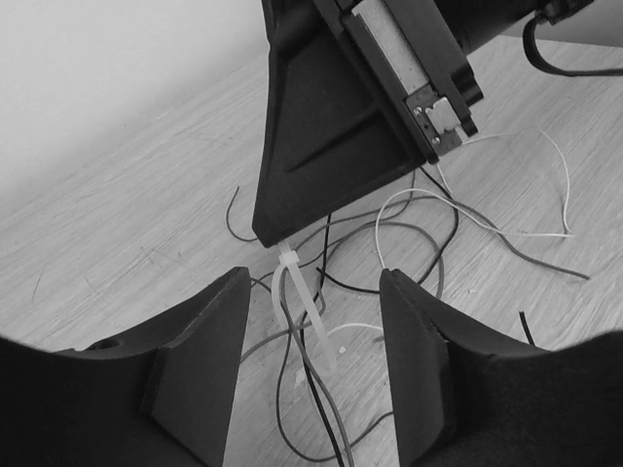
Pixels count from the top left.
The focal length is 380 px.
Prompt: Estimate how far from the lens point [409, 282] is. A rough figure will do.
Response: About 12cm.

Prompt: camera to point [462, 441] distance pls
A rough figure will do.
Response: About 7cm.

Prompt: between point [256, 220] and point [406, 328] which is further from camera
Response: Point [256, 220].

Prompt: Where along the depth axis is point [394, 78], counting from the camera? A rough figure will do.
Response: About 11cm.

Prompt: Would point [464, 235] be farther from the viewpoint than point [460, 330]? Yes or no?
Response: Yes.

